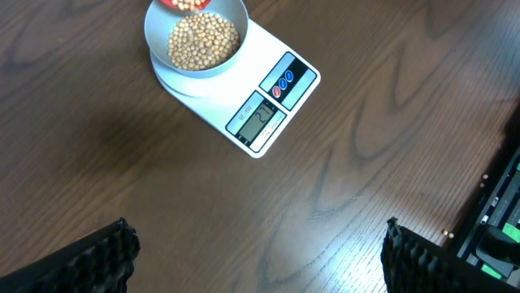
Along the gripper's forward direction, how far do the fingertips have left to the bowl at (x=163, y=17)?
Answer: The bowl at (x=163, y=17) lies ahead of the gripper tips, along the gripper axis, by 28.8 centimeters.
For the gripper to line up with the bowl at (x=163, y=17), what vertical move in the gripper's frame is needed?
Answer: Looking through the wrist camera, the vertical separation between the gripper's forward line and the bowl at (x=163, y=17) is 7.2 centimeters up.
Is the scale at (x=248, y=100) located on the left relative to the gripper in this image?
Answer: yes
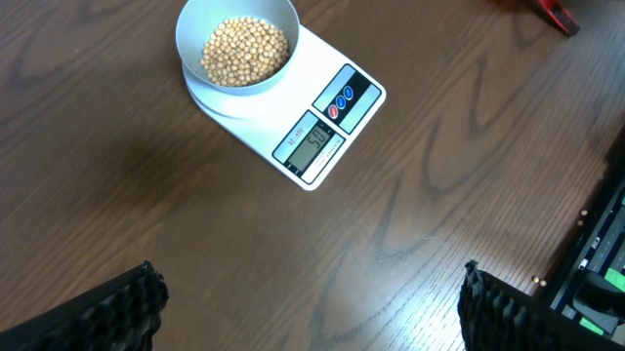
Along the gripper's forward direction, how far do the fingertips have left to the bowl at (x=191, y=27)?
Answer: The bowl at (x=191, y=27) lies ahead of the gripper tips, along the gripper axis, by 28.1 centimeters.
For the gripper to line up with the bowl at (x=191, y=27), what vertical move in the gripper's frame is needed?
Answer: Looking through the wrist camera, the vertical separation between the gripper's forward line and the bowl at (x=191, y=27) is 6.6 centimeters up.
Is the scale at (x=298, y=122) located on the left relative to the gripper in this image?
Answer: yes
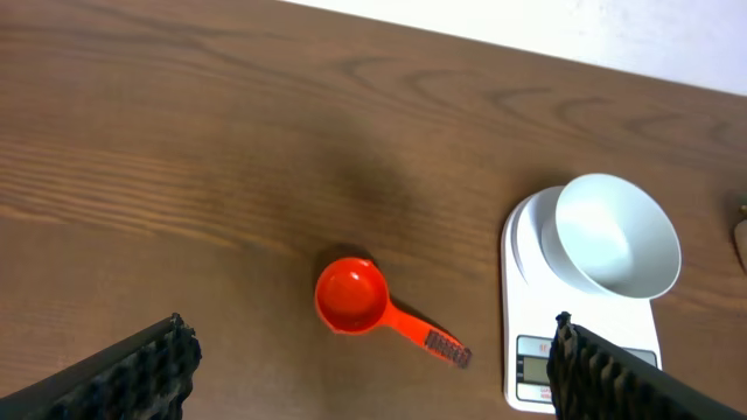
Along the gripper's forward direction, how far do the fingertips have left to the scale at (x=538, y=295)?
Answer: The scale at (x=538, y=295) lies ahead of the gripper tips, along the gripper axis, by 21.6 centimeters.
Is the scale at (x=538, y=295) located on the left relative to the gripper in this image?
Answer: no
